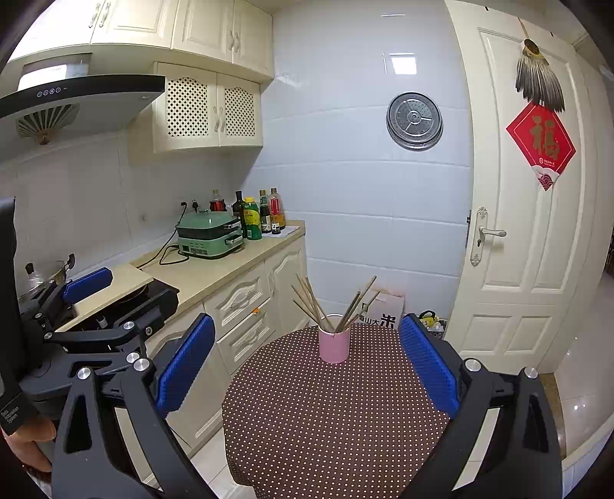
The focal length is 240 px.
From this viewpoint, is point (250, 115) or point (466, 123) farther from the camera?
point (250, 115)

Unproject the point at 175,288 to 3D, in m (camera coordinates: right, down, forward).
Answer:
(-0.492, 0.141, 0.784)

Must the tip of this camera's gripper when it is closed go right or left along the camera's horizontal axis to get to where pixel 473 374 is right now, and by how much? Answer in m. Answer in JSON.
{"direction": "right", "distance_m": 0.059}

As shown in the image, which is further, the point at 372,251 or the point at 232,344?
the point at 372,251

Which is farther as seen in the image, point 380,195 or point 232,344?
point 380,195

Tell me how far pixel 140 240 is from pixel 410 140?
1.46 meters

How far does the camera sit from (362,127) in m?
1.06

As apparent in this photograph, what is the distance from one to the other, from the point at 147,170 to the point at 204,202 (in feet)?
1.48

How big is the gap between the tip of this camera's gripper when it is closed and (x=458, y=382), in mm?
87

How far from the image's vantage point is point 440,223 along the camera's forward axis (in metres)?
1.05

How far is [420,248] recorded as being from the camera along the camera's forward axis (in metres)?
1.15

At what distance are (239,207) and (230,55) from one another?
0.83 m

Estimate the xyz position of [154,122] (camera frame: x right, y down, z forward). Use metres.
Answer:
(-0.621, -0.522, 0.714)

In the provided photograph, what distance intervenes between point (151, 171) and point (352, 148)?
107.3 cm

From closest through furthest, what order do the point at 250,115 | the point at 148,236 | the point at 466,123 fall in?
the point at 466,123 < the point at 148,236 < the point at 250,115

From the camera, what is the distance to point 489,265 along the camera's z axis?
2.614 ft

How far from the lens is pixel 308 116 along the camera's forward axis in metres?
1.16

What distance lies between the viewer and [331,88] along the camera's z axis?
1042mm

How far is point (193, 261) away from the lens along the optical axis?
1.03 m

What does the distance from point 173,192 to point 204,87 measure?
0.60m

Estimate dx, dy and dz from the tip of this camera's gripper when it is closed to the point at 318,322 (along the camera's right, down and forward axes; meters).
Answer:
(0.027, 0.133, 0.413)

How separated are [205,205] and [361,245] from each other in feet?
3.22

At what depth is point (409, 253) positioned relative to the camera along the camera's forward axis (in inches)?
46.52

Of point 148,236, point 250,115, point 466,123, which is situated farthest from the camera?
point 250,115

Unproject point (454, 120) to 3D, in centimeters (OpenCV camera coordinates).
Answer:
(69.7, -61.4, 83.1)

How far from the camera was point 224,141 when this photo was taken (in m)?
1.08

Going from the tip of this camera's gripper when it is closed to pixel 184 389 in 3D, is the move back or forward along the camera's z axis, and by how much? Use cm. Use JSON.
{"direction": "back", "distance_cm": 5.8}
